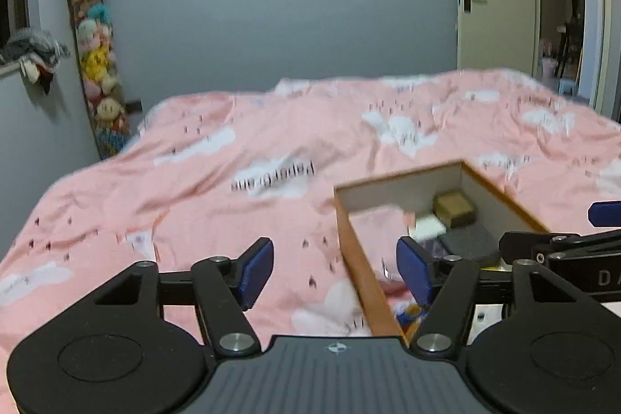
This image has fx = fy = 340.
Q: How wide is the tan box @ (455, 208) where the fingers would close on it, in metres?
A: About 0.065 m.
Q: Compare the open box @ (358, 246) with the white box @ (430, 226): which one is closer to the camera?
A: The open box is closer.
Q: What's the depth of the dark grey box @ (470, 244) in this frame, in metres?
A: 0.449 m from the camera.
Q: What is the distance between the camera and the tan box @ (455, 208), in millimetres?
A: The depth is 491 mm.
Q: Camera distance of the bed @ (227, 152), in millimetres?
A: Its depth is about 715 mm.
